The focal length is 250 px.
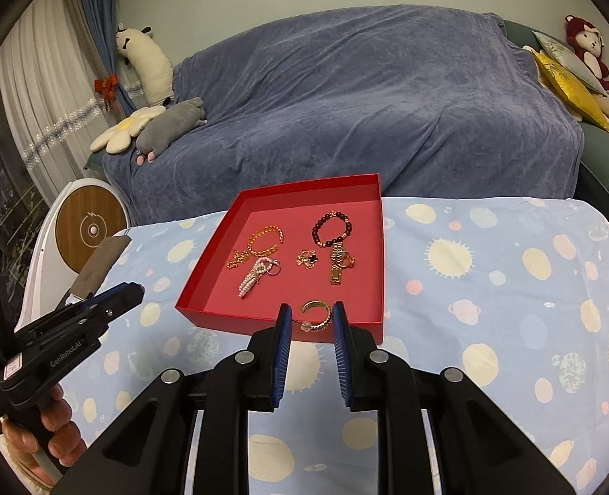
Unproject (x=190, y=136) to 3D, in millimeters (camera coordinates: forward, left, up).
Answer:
(1054, 572, 550)

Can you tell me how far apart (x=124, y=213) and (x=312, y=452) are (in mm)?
1397

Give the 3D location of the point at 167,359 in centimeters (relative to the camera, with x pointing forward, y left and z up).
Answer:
(27.4, 18.6, -15.1)

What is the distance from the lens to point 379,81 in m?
0.864

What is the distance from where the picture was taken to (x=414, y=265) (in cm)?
28.7

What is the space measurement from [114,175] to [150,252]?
965mm

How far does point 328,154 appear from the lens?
30.25 inches

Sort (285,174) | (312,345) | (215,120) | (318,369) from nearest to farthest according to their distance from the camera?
1. (318,369)
2. (312,345)
3. (285,174)
4. (215,120)

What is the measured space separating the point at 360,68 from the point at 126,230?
43.70 inches

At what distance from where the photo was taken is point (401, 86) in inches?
32.14

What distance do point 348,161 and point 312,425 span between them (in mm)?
736

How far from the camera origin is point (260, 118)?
0.961 meters

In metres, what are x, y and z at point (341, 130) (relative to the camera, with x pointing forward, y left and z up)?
(0.723, -0.117, 0.374)

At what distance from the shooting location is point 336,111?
766mm

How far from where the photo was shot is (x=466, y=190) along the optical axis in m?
0.681

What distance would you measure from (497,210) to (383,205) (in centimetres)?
19.6

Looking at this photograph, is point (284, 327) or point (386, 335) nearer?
point (284, 327)

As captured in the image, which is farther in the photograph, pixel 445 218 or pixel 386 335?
pixel 445 218

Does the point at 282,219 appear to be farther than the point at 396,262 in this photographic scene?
Yes

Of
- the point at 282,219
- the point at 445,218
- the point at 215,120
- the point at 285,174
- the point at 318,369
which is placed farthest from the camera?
the point at 215,120

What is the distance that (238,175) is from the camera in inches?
35.11

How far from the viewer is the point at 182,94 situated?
125.4cm

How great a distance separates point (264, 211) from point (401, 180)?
51.2 centimetres
